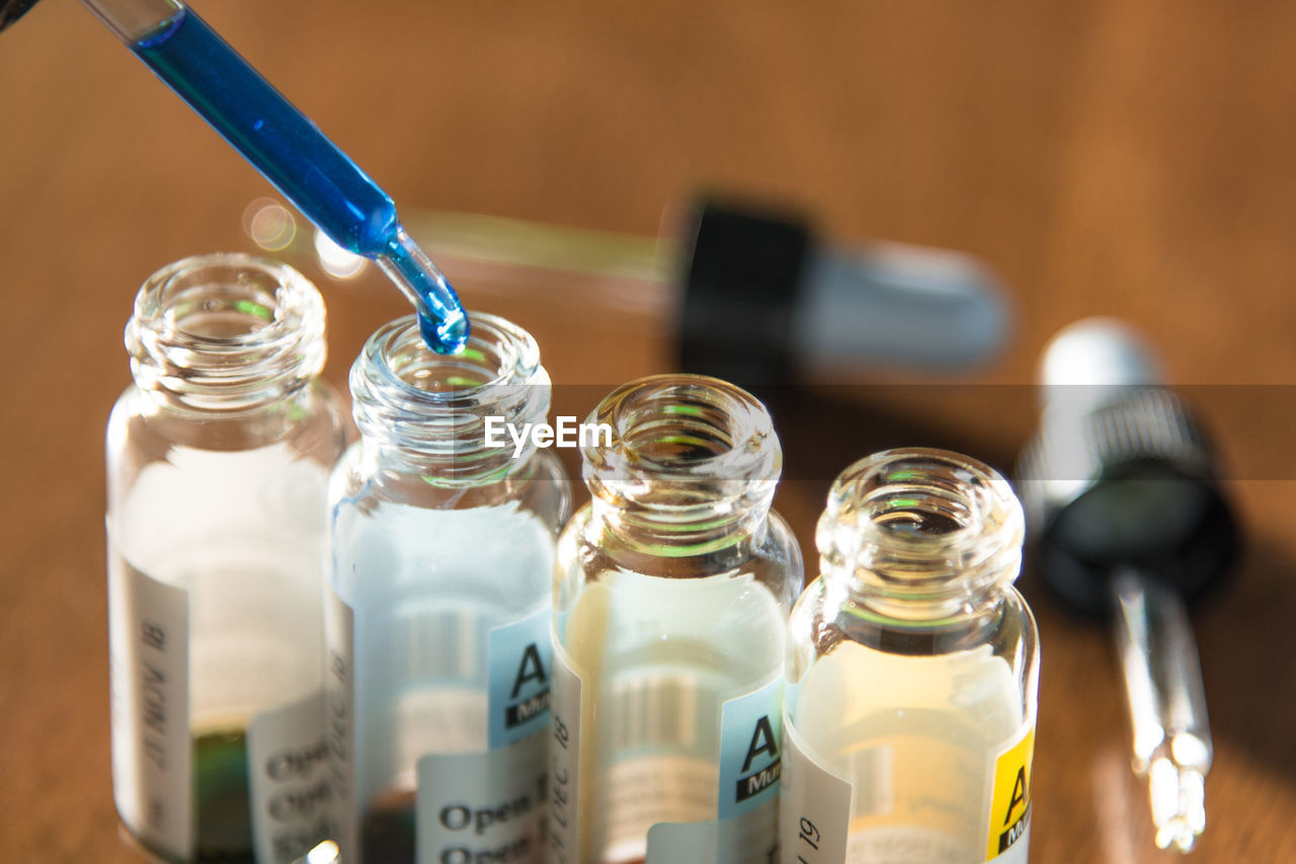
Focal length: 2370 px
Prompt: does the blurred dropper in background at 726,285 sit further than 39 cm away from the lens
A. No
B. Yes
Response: A

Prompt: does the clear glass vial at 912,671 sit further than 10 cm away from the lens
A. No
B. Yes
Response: B

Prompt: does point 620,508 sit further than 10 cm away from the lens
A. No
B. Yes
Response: B

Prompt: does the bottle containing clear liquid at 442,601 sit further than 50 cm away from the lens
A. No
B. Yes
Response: A

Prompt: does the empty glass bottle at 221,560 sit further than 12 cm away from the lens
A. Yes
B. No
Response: A

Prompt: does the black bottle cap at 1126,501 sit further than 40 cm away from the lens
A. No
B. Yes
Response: A

